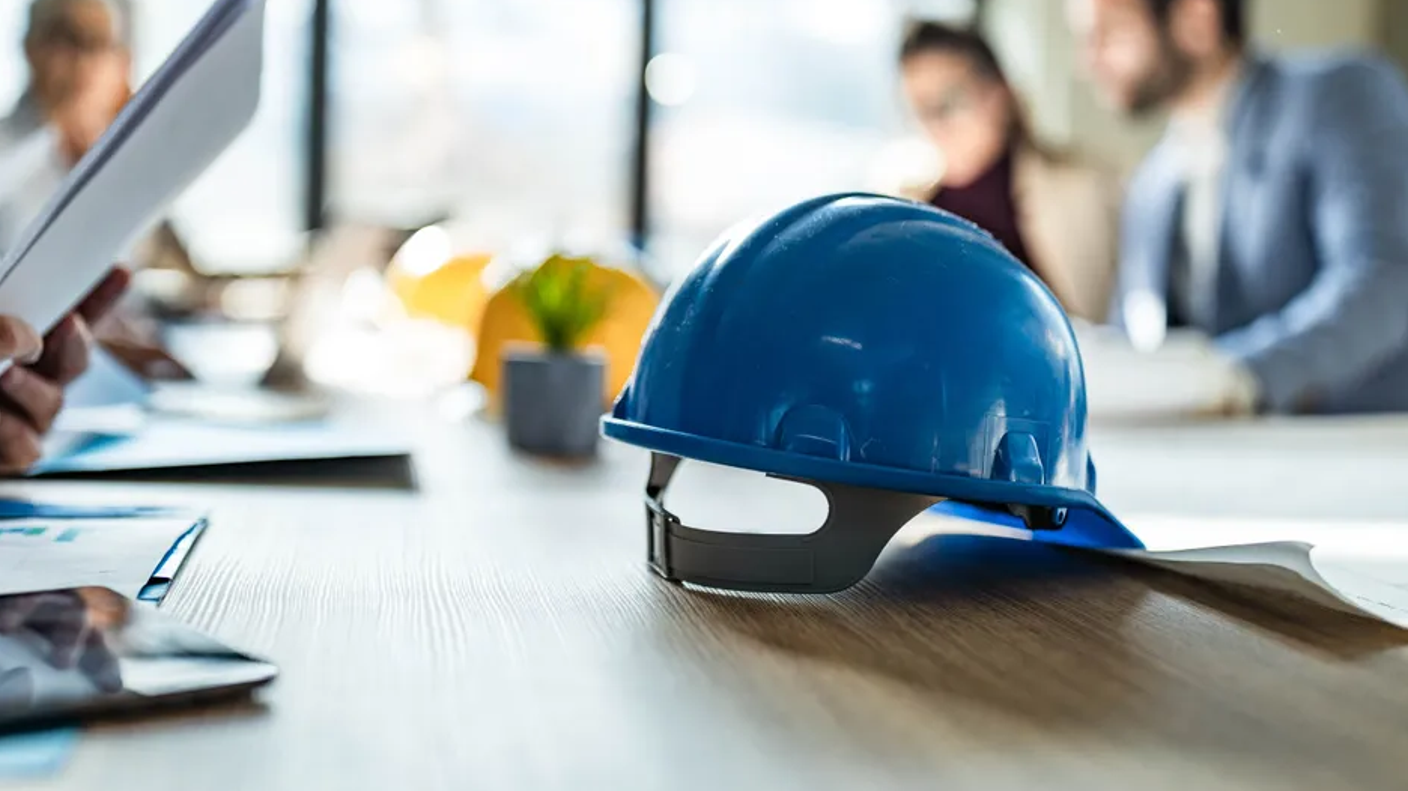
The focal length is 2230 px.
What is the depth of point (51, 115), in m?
3.43
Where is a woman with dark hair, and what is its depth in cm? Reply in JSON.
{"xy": [1008, 170], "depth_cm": 363.4}
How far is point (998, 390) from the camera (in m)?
1.11
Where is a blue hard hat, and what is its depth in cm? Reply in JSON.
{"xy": [862, 388], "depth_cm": 110.1}
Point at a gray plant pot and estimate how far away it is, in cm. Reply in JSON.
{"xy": [552, 399], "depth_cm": 168.4}
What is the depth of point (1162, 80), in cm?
297.2
